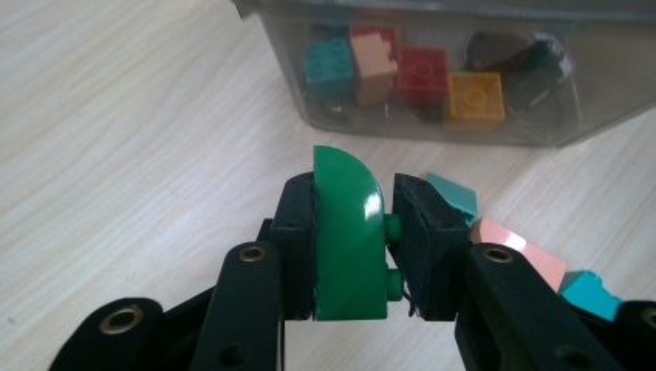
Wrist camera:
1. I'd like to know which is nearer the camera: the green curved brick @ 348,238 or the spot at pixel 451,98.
the green curved brick @ 348,238
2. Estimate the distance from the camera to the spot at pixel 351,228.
94 millimetres
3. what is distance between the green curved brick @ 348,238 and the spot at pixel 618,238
208 millimetres
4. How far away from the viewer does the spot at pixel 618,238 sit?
206 millimetres
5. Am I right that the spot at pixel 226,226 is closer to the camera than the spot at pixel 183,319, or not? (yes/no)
no
